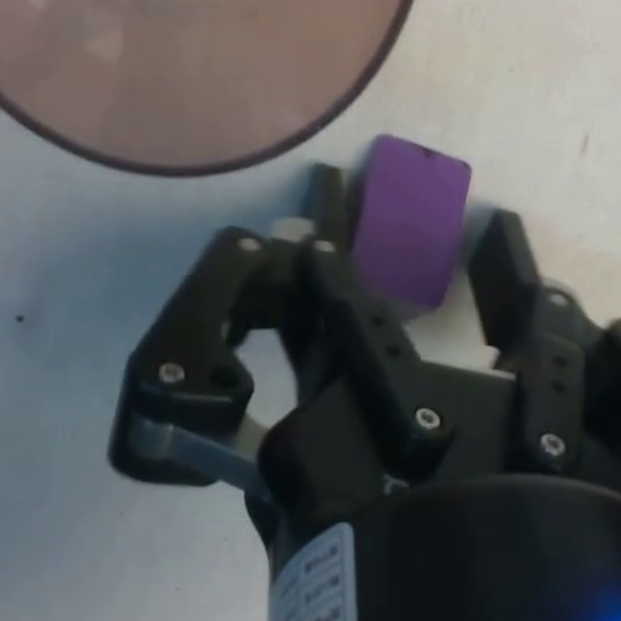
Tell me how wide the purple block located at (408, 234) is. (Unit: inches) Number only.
1
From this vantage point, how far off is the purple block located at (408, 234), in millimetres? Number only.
233
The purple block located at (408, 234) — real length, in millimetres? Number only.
42
